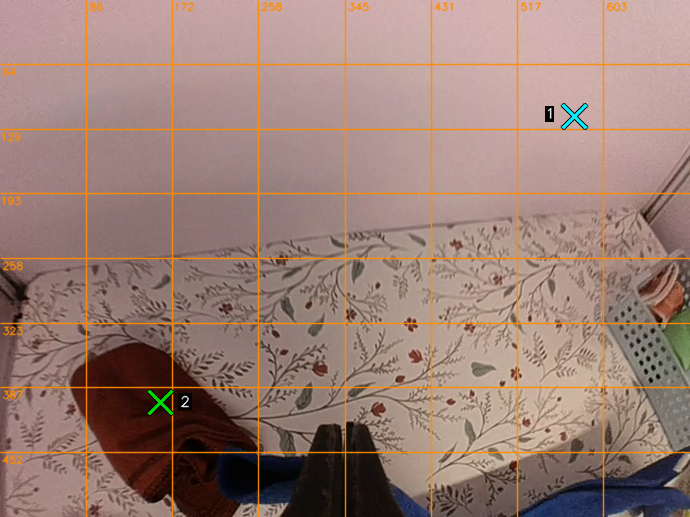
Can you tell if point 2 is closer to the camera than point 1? yes
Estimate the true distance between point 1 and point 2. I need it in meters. 0.569 m
